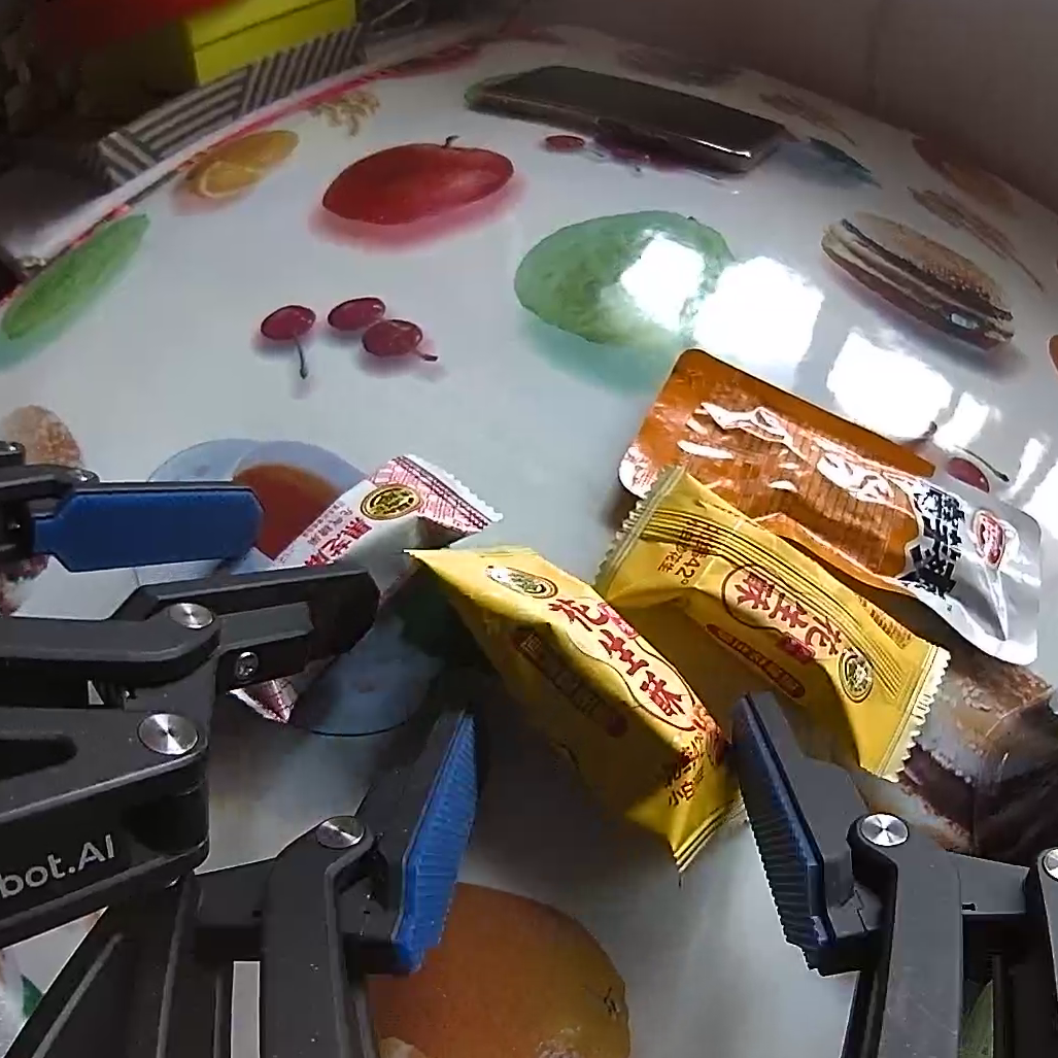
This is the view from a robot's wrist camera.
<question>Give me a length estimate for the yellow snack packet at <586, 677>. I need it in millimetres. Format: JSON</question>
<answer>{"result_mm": 69}</answer>
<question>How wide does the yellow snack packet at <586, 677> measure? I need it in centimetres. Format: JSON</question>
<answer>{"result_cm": 2.5}</answer>
